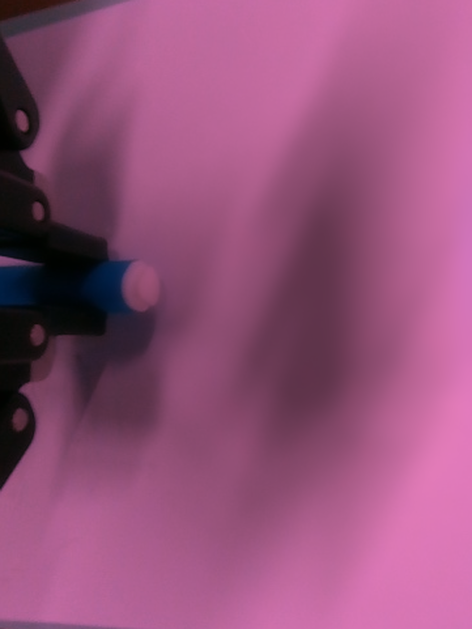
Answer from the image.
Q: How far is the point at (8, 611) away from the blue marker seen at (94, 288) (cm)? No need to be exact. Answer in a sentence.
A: The point at (8, 611) and the blue marker seen at (94, 288) sit about 12 cm from each other.
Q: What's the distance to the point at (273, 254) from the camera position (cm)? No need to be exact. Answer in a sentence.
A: Looking through the camera, the point at (273, 254) is about 16 cm away.
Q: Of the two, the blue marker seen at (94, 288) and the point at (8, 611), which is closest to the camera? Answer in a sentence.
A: Measured from the camera, the closer of the blue marker seen at (94, 288) and the point at (8, 611) is the blue marker seen at (94, 288).
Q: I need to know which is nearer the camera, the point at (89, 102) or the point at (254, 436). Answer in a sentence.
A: Checking the point at (89, 102) against the point at (254, 436), the one with less depth is the point at (254, 436).
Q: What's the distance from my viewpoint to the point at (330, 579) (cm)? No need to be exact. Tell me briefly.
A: The point at (330, 579) sits 15 cm from the camera.
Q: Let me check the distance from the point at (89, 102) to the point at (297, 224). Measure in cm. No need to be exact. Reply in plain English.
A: Straight-line distance, the point at (89, 102) to the point at (297, 224): 9 cm.
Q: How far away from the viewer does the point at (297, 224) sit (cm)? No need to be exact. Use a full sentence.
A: The distance between the camera and the point at (297, 224) comes out to 15 cm.
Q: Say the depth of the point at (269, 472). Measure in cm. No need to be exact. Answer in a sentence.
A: The point at (269, 472) appears at a camera distance of 15 cm.
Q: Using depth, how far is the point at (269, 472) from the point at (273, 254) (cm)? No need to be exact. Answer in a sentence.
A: Measured point to point, the point at (269, 472) and the point at (273, 254) are 7 cm apart.
